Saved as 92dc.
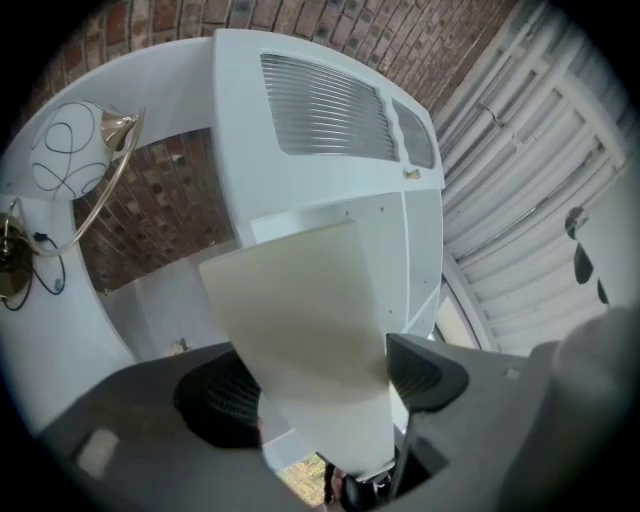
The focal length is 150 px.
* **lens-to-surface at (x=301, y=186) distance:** 0.15 m
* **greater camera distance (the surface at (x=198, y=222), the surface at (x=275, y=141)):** the surface at (x=198, y=222)
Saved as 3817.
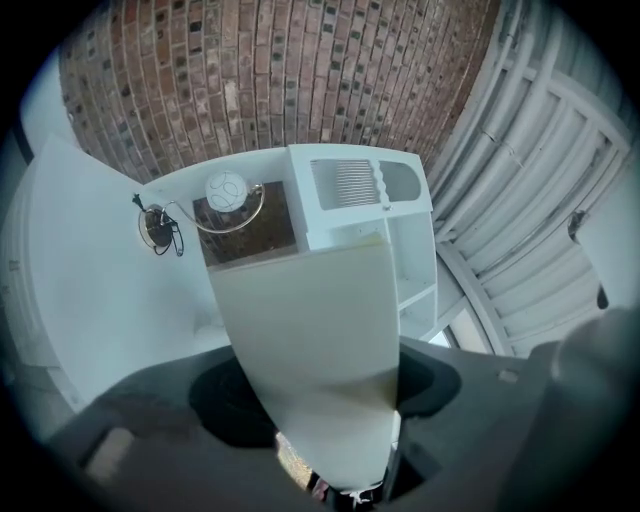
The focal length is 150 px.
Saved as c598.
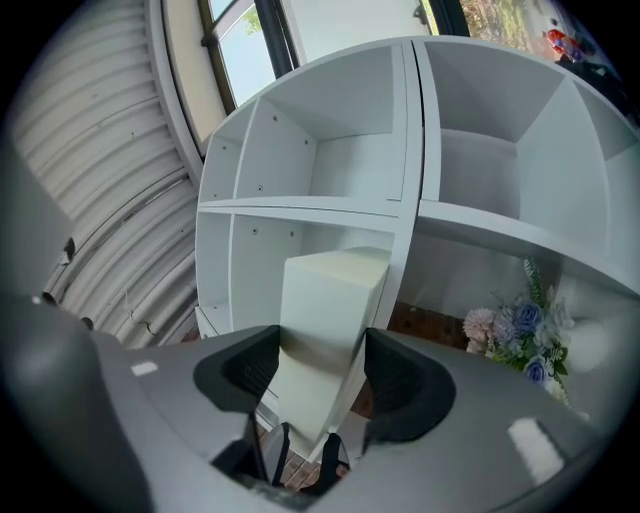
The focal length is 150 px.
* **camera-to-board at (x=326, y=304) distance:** 0.08 m
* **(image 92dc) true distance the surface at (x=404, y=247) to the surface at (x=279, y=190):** 0.30 m
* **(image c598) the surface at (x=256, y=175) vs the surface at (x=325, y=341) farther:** the surface at (x=256, y=175)
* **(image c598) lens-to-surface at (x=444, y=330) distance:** 0.61 m
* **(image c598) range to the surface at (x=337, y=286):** 0.08 m
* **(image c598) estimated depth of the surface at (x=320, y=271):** 0.08 m
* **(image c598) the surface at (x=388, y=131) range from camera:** 0.31 m
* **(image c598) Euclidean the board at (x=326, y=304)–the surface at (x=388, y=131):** 0.45 m
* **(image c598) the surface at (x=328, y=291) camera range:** 0.08 m
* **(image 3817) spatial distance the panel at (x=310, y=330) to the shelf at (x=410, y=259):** 0.90 m
